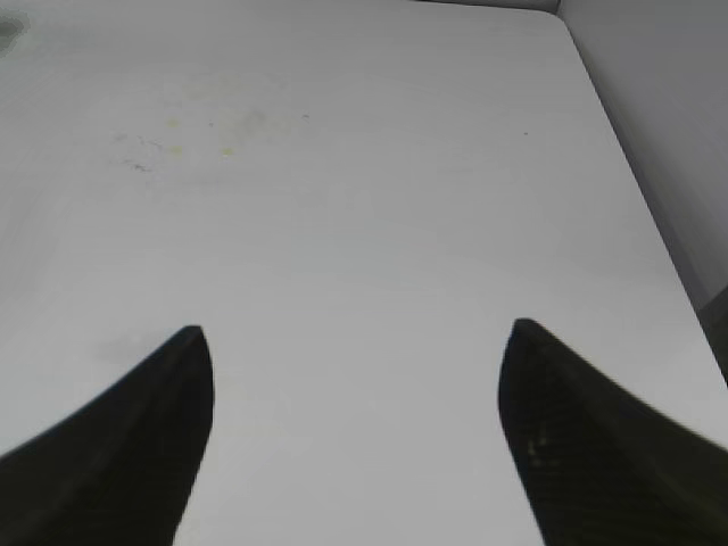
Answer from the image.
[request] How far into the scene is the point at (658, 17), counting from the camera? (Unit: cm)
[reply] roughly 48.8 cm
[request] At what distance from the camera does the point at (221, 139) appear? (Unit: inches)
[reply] roughly 17.9 in
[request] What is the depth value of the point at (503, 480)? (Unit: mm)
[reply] roughly 307 mm
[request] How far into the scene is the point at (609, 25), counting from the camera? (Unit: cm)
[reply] roughly 55.7 cm
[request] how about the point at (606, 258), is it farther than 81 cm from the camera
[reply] no
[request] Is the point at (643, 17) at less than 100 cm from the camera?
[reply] yes
